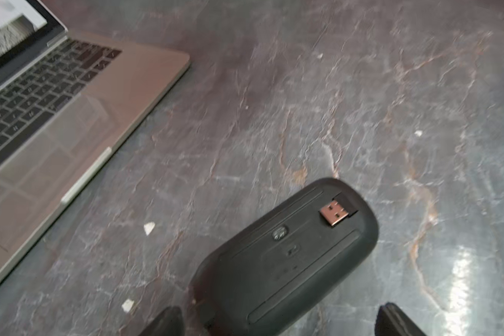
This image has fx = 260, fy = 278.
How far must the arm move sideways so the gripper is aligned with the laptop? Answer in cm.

26.8 cm to the left, approximately.

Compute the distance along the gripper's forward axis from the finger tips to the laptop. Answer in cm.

Around 22.3 cm to go.

